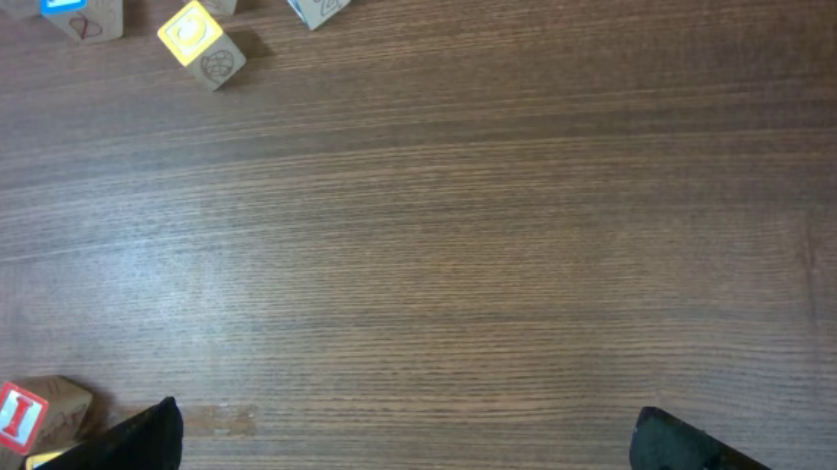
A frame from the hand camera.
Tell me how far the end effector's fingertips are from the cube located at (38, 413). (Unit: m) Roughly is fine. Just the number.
0.24
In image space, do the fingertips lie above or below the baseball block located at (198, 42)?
below
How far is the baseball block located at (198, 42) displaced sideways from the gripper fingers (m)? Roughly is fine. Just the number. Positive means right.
-0.12
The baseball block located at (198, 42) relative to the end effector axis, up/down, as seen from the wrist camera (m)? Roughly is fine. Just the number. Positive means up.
+0.07
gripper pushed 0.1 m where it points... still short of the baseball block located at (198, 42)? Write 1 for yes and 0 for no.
1
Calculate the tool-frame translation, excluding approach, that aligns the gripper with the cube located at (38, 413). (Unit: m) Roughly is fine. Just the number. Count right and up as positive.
[-0.19, -0.10]
